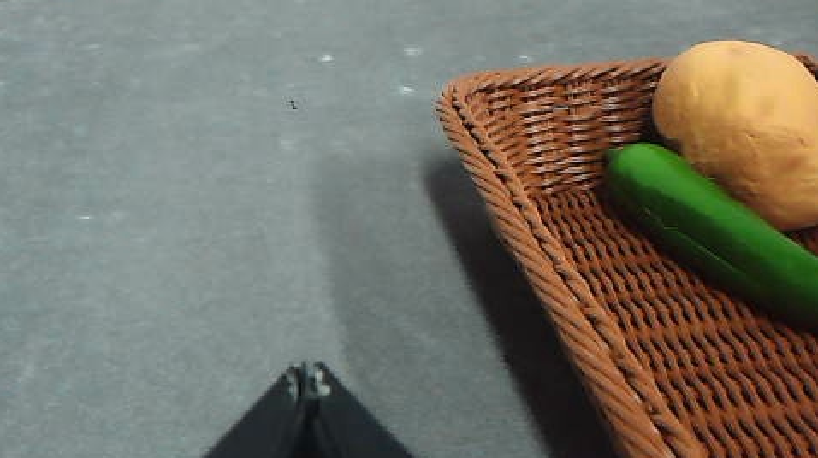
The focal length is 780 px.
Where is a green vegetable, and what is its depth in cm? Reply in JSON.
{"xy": [724, 234], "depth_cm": 30.4}
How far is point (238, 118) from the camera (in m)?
0.493
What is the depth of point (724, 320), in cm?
29.6
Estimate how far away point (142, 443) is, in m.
0.272
